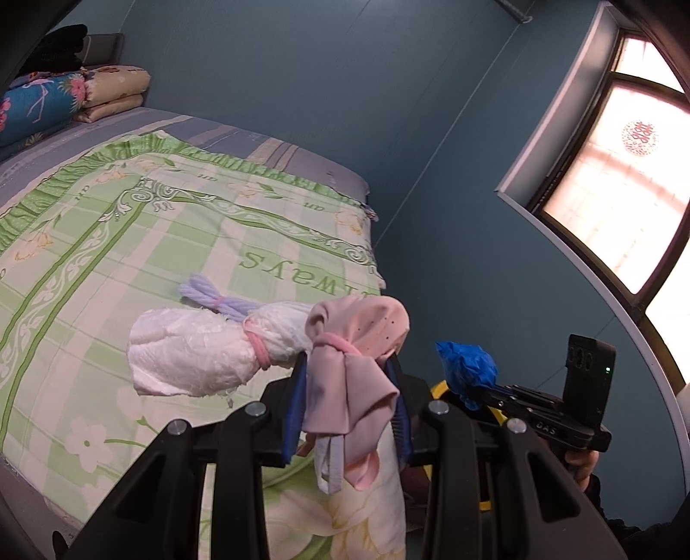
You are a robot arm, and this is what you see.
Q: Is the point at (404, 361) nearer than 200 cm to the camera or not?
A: yes
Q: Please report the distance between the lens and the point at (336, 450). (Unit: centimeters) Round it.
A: about 9 cm
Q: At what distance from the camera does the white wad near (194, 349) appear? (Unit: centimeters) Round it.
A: about 10 cm
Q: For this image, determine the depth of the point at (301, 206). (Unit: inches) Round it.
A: about 32 in
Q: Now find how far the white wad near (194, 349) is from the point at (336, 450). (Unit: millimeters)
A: about 74 mm
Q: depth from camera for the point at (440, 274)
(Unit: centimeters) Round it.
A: about 107 cm
